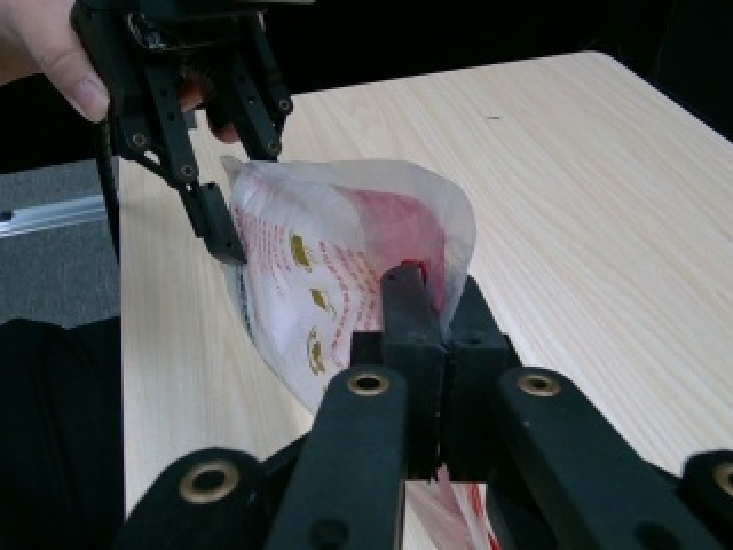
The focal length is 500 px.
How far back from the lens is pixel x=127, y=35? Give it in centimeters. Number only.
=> 20.3
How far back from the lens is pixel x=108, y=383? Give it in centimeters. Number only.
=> 40.2
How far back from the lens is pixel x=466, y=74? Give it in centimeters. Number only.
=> 58.7
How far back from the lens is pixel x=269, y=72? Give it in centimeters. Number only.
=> 24.3
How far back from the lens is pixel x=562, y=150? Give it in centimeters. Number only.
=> 49.0
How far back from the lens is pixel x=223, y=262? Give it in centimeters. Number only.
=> 24.5
